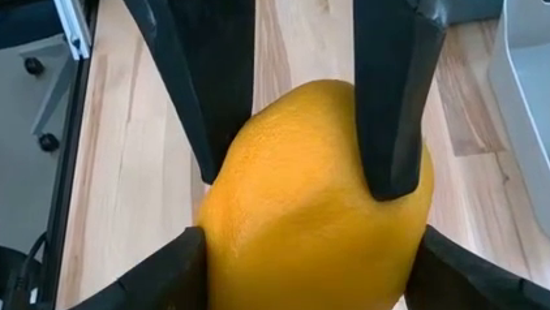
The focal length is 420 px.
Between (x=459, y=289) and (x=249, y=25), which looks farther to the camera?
(x=249, y=25)

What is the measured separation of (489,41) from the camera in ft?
1.313

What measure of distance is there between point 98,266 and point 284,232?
0.347 meters

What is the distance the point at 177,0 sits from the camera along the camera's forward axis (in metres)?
0.096

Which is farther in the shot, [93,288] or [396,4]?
[93,288]

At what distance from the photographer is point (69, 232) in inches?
15.68

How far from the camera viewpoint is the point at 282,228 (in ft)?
0.281

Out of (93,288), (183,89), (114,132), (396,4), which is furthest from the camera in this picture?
(114,132)

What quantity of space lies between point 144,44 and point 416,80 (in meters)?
0.457

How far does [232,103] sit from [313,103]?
23mm

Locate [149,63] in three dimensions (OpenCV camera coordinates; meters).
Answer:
(-0.140, -0.102, 0.471)

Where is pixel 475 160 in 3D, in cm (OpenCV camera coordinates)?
(16.6, 0.5, 35.5)

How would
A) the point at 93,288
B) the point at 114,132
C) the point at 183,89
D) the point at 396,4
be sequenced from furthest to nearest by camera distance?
the point at 114,132 → the point at 93,288 → the point at 183,89 → the point at 396,4

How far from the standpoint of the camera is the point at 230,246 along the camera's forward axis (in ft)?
0.291

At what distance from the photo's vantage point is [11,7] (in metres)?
0.616

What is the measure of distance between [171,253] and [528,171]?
1.054 ft

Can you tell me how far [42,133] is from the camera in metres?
1.501

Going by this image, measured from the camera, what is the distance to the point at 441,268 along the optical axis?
0.270 feet

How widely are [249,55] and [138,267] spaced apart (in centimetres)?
6.4

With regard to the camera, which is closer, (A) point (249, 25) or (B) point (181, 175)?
(A) point (249, 25)

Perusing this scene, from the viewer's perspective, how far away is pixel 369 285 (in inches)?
3.58

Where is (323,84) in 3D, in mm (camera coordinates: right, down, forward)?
(12, -17, 103)

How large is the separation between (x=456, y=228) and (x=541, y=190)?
0.065 metres
